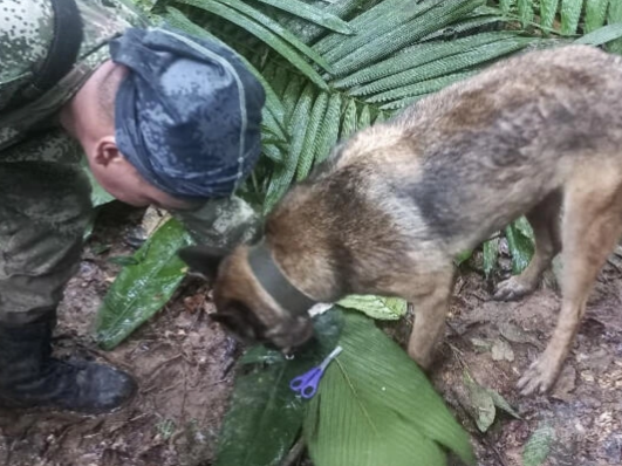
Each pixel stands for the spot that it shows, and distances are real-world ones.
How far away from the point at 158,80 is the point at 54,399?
192 centimetres

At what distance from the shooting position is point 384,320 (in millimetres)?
3556

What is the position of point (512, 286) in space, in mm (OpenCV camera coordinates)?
(958, 253, 3718)

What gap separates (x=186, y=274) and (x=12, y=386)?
93 centimetres

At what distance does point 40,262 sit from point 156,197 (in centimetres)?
108

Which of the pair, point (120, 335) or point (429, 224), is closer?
point (429, 224)

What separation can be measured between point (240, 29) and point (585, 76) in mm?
1962

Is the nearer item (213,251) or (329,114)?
(213,251)

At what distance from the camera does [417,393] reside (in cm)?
300

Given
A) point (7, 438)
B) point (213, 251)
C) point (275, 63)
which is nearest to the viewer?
point (213, 251)

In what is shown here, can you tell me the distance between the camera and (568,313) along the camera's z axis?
325 cm

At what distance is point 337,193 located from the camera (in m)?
2.93

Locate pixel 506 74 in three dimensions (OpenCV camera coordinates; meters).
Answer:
(0.75, -0.61, 2.99)

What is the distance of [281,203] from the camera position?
3001mm

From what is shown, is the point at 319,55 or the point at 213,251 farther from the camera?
the point at 319,55

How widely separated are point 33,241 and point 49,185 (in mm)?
257

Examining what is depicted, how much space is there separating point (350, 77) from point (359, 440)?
1.89 meters

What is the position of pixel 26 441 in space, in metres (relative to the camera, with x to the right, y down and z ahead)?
(-1.20, 0.88, 3.42)

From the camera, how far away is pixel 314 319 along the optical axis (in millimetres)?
3350

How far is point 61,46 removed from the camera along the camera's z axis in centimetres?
208

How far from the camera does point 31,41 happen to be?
2.04m

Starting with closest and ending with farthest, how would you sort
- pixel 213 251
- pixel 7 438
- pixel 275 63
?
1. pixel 213 251
2. pixel 7 438
3. pixel 275 63

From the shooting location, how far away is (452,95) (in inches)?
120
